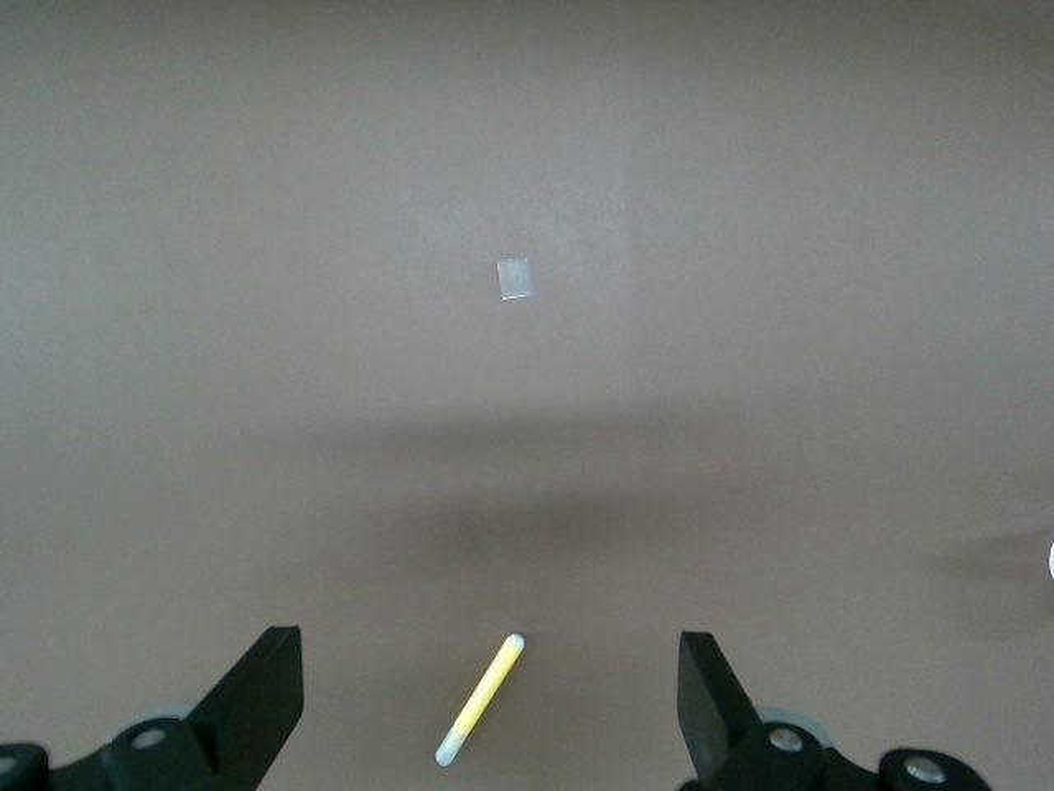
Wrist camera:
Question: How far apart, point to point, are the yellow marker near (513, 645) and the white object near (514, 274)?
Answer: Best guess: 30.5 cm.

